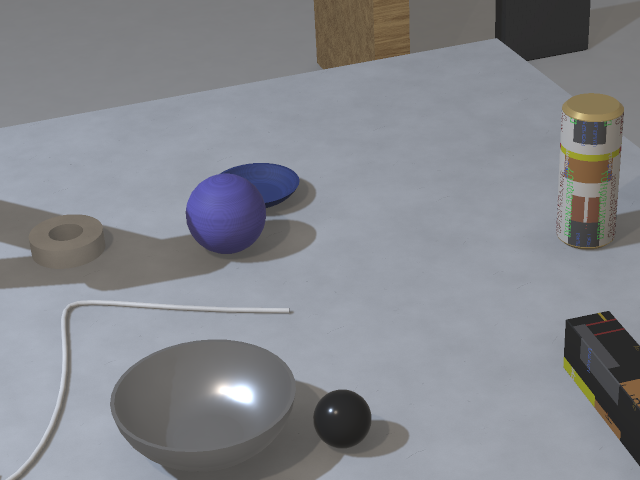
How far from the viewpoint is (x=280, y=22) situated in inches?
142.34

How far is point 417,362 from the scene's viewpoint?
105.7cm

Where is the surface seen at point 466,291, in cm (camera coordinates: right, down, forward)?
(12.7, 4.5, 114.4)

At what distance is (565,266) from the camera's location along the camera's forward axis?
3.842 ft

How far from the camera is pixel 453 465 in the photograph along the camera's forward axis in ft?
3.104

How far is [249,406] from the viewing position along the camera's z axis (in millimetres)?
1004

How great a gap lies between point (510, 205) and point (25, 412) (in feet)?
1.669

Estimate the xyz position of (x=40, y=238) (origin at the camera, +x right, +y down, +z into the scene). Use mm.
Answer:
(-259, -1, 1223)

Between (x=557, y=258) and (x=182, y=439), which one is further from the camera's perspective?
(x=557, y=258)

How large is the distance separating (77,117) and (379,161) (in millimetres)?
366

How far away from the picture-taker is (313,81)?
61.18 inches

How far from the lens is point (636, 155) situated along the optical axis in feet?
4.427

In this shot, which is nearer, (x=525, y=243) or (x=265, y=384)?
(x=265, y=384)

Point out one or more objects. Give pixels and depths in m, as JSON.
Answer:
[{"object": "ball", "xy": [225, 213], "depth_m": 1.172}]

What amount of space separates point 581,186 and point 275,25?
2.521 m

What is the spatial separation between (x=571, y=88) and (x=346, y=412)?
2.324 m

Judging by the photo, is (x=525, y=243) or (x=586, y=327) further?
(x=525, y=243)

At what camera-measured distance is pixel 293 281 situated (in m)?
1.172
